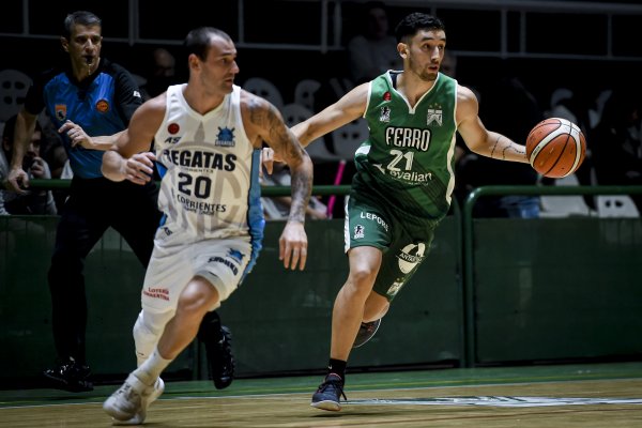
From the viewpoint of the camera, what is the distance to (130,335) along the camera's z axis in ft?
51.4

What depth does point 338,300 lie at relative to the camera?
1177 centimetres

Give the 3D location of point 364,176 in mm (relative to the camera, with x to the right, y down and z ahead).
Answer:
(288, -252, 12636)

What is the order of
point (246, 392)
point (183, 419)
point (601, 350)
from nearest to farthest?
point (183, 419), point (246, 392), point (601, 350)

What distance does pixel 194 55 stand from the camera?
10.4 meters

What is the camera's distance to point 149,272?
34.5 feet

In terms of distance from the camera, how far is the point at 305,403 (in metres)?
12.3

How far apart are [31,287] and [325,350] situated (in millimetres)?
2793

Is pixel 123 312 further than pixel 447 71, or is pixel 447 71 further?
pixel 447 71

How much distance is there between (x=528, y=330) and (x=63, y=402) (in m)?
5.81

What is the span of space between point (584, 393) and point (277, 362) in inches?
164

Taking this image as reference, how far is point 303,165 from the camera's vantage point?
10477 mm

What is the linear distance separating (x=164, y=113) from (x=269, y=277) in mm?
5993

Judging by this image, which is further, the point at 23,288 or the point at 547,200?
the point at 547,200

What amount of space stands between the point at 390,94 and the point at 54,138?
538 cm

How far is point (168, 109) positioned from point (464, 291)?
23.9 feet

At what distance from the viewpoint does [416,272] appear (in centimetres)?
1695

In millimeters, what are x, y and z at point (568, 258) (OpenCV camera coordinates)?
(2316, 415, 17787)

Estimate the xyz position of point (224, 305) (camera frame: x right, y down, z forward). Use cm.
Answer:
(-82, 77, 1607)

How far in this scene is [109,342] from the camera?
51.0 feet

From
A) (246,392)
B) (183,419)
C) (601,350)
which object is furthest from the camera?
(601,350)

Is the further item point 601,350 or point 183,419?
point 601,350

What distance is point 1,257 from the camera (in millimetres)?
15159
